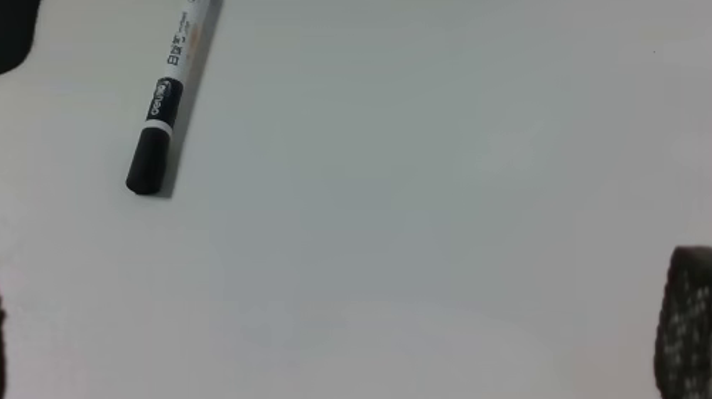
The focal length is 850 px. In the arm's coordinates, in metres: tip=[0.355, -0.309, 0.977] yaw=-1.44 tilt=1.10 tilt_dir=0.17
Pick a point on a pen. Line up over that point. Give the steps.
Pen: at (149, 161)
Going straight down, the gripper lands: below the image
Offset right in the image ~ -0.095 m
Offset up in the image ~ 0.194 m
Image right, in the arm's axes = (cos(yaw), sin(yaw)) = (cos(-1.44), sin(-1.44)) = (0.130, -0.991)
Image up, in the arm's axes = (-sin(yaw), cos(yaw)) = (0.991, 0.130)
Move = offset right * image right + offset up * image up = -0.095 * (0.130, -0.991) + 0.194 * (0.991, 0.130) = (0.180, 0.119) m
New position = tip + move = (0.355, -0.309) + (0.180, 0.119) = (0.535, -0.190) m
Length of the move = sqrt(0.180**2 + 0.119**2) = 0.216 m
Lined up before the move (within 0.02 m)? 0.216 >= 0.02, so no
